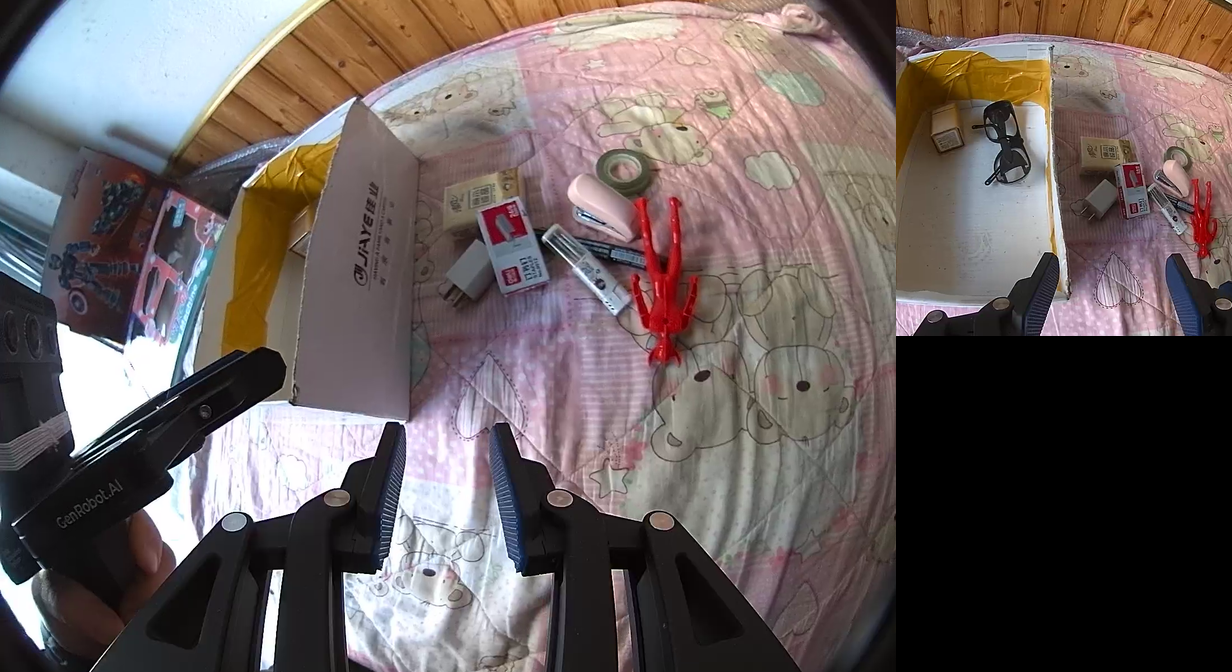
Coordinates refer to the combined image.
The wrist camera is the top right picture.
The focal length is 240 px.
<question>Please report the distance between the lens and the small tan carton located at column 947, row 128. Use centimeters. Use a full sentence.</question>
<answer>Relative to the camera, the small tan carton located at column 947, row 128 sits at a depth of 29.8 centimeters.</answer>
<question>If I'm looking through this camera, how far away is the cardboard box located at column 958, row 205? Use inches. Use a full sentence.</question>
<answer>The cardboard box located at column 958, row 205 sits 11.4 inches from the camera.</answer>
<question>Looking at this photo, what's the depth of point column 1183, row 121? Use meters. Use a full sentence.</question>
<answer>The camera is separated from point column 1183, row 121 by 0.419 meters.</answer>
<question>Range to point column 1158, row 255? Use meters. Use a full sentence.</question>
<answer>The estimated depth of point column 1158, row 255 from the camera is 0.275 meters.</answer>
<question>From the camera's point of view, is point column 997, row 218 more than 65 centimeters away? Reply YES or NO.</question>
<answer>NO</answer>
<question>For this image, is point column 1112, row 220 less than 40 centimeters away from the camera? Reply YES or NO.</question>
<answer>YES</answer>
